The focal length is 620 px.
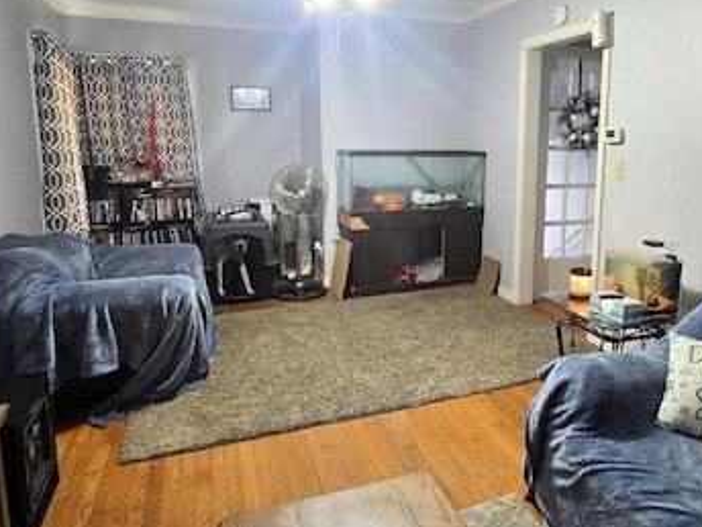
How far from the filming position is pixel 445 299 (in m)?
4.83

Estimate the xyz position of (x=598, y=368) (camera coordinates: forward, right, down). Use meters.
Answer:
(1.86, 0.79, 0.33)

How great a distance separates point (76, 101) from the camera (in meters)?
5.28

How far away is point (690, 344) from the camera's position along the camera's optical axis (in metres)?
1.87

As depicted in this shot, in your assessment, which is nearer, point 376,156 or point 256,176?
point 376,156

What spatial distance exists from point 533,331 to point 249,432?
2.08 metres

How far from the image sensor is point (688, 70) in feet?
9.24

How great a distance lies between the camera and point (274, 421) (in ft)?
9.32

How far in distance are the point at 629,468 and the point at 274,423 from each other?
1674mm

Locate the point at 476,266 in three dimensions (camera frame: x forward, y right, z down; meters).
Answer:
(5.29, 1.11, 0.03)

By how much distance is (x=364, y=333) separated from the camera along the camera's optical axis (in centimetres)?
404

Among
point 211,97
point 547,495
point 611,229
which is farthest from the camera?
point 211,97

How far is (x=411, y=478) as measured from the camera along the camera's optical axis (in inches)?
62.4

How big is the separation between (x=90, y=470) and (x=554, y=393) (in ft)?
5.98

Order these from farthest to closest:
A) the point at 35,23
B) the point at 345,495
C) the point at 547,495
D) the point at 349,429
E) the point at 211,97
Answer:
the point at 211,97, the point at 35,23, the point at 349,429, the point at 547,495, the point at 345,495

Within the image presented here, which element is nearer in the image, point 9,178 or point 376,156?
point 9,178

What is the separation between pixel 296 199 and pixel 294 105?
1511mm

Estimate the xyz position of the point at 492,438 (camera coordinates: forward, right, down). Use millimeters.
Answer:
(2604, 626, 767)

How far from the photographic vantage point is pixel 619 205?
3388 mm

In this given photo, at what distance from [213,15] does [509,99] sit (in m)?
2.72

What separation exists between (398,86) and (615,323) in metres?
3.30

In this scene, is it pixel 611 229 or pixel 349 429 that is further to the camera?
pixel 611 229

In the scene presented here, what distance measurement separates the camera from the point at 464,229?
5205 mm
